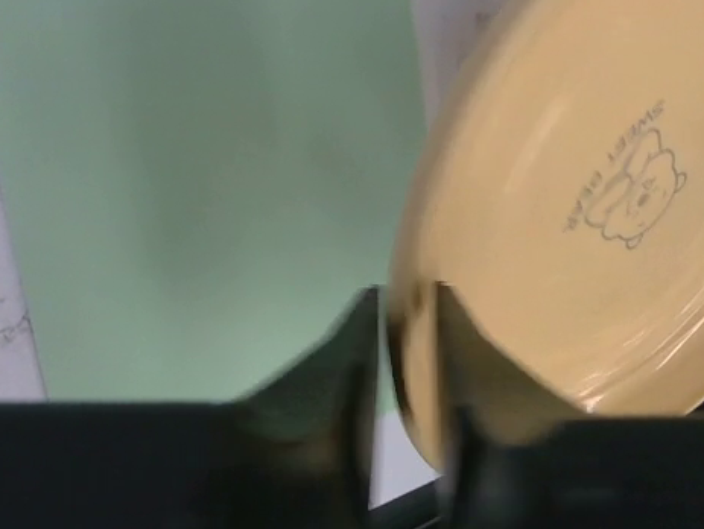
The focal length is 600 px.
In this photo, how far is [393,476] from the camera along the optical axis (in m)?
0.365

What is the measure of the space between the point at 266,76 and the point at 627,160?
204 millimetres

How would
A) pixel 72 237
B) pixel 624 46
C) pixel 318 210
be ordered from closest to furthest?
pixel 624 46 → pixel 72 237 → pixel 318 210

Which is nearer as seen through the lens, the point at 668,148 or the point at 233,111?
the point at 668,148

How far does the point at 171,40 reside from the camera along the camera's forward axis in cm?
28.8

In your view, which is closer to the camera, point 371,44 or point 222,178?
point 222,178

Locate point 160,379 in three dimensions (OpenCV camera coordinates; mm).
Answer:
(-91, 55, 301)

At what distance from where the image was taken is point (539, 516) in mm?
37

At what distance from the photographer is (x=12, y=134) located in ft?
0.867

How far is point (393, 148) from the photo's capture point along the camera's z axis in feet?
1.131

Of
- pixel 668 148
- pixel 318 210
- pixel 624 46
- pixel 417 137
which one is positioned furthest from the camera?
pixel 417 137

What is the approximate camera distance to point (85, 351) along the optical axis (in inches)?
11.23

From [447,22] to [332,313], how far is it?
0.628 feet

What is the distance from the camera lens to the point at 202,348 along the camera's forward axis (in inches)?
12.12

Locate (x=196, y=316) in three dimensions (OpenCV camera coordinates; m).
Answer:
(-0.076, 0.025, 0.305)

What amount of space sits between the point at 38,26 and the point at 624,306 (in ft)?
0.870

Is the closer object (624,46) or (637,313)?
(624,46)

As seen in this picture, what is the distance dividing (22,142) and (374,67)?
17.9 centimetres

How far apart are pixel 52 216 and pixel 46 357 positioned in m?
0.062

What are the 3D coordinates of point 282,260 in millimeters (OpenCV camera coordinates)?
(-36, -2, 321)

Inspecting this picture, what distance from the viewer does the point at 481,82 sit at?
0.105 meters

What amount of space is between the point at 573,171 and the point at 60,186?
0.735ft

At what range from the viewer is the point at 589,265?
174 millimetres
